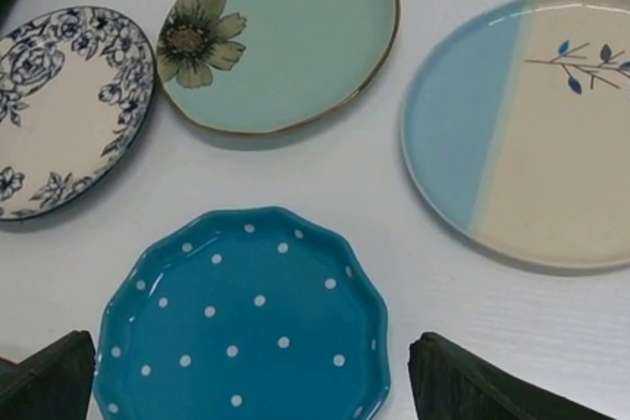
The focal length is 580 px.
Do I correct left or right to get aligned with the blue-floral plate located at x=43, y=115? Answer: left
How far do I need to slide sideways to line up with the bright blue dotted plate located at x=243, y=379? Answer: 0.8 cm left
In the direction the gripper is pointing, how far off is the bright blue dotted plate located at x=243, y=379? Answer: approximately 10.5 cm
What is the depth gap between the gripper fingertips and the blue-floral plate located at x=43, y=115, along the approach direction only? Answer: approximately 35.5 cm
